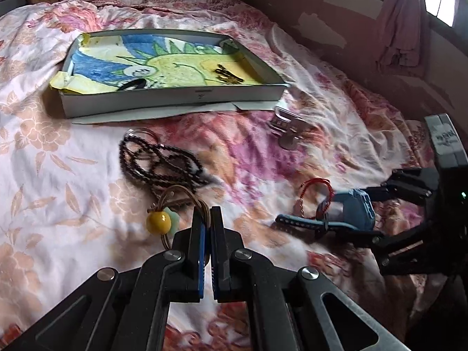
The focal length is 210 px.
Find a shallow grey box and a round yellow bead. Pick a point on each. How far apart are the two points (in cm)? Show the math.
Shallow grey box: pixel (78, 105), depth ≈ 21.5 cm
Round yellow bead: pixel (157, 223), depth ≈ 13.5 cm
Offset across the image ≈ 15.8 cm
Depth offset = 21.5 − 13.5 = 8.0 cm
Straight-line distance = √(offset across the image² + depth offset²) = √(15.8² + 8.0²) = 17.7 cm
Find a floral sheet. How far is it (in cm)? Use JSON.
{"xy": [34, 204], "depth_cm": 13.6}
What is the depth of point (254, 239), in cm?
17.4
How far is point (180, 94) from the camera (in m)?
0.263
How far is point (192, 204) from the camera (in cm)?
17.9
